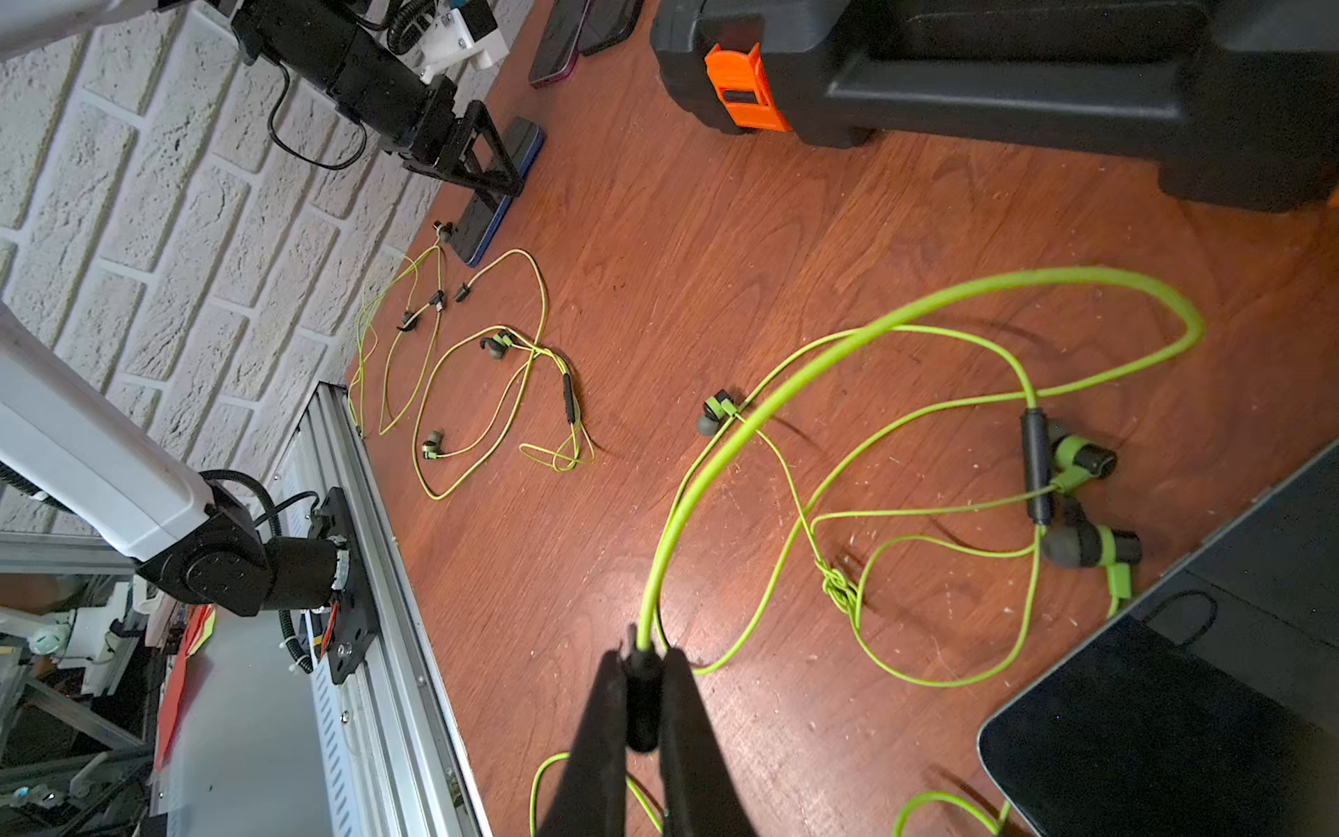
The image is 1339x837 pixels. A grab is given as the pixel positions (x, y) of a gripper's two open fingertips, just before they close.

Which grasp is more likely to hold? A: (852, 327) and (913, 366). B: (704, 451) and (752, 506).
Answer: A

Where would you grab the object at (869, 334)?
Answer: [[834, 335], [920, 379]]

